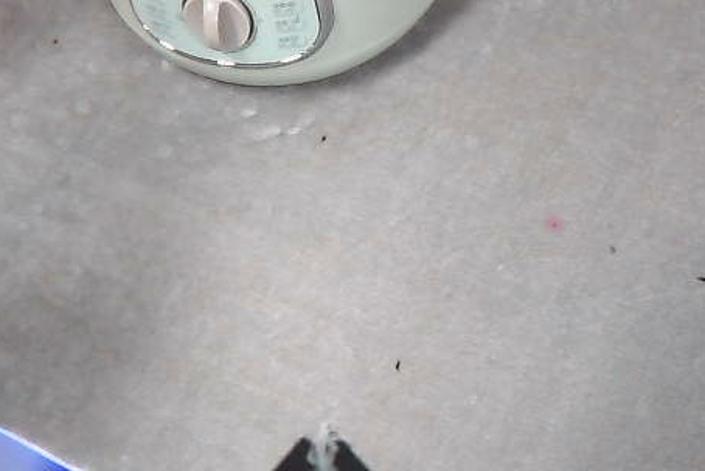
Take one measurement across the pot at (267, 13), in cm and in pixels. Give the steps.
Real span ≈ 19.1 cm
Edges: (120, 17), (420, 17)
Span in pixels = 420 - 120 = 300 px
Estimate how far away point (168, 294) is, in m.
0.43
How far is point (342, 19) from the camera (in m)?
0.41
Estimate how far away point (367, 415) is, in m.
0.40
